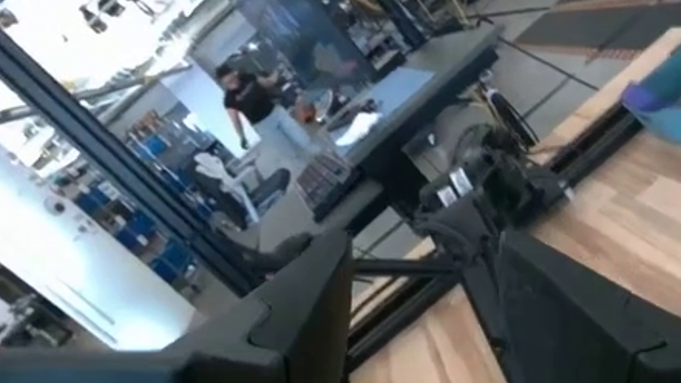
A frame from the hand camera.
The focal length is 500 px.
(1) Give me the depth of the spot at pixel (113,59).
Solution: 439 centimetres
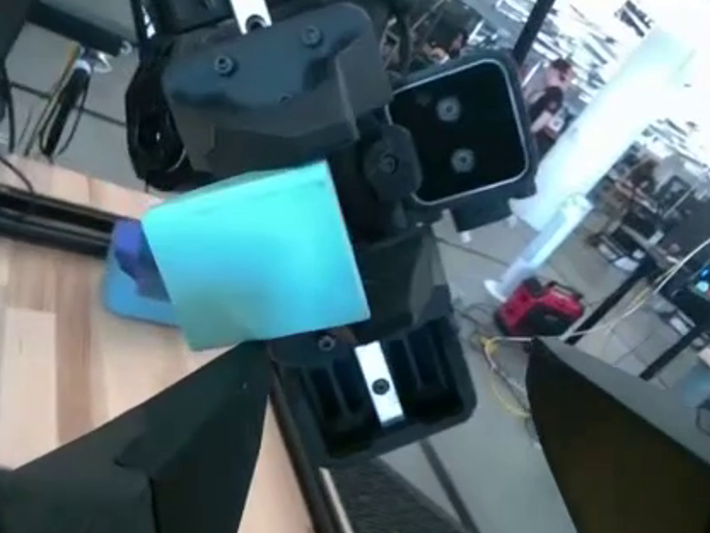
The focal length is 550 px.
(2) Give me the depth of the spot at pixel (12,4).
Solution: 44 centimetres
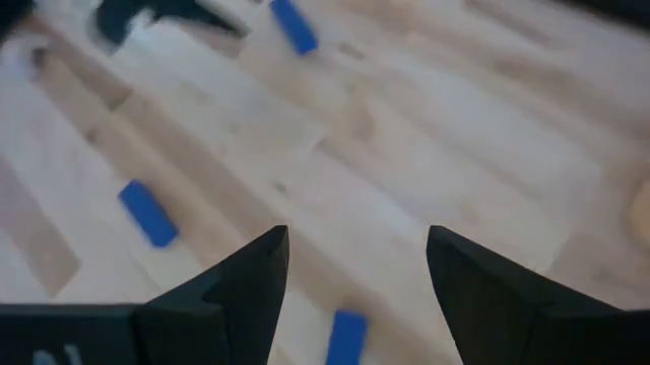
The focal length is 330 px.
(3) Give me the depth of the spot at pixel (503,45).
Solution: 30 centimetres
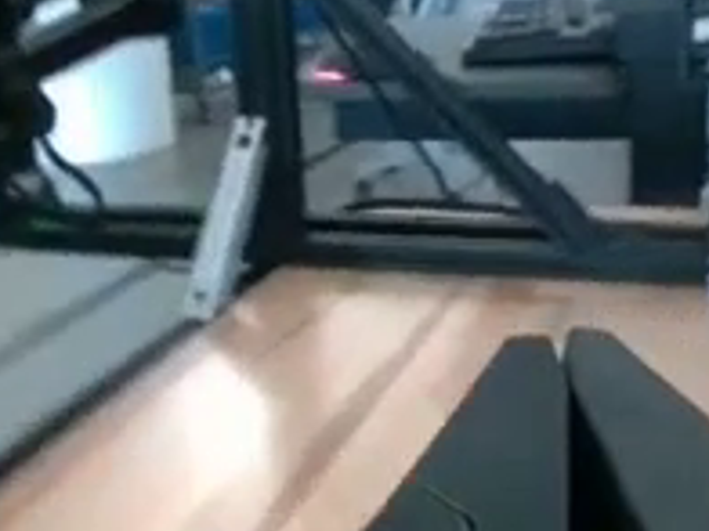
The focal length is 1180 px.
(4) Give me the depth of the spot at pixel (23,496).
Solution: 55 centimetres
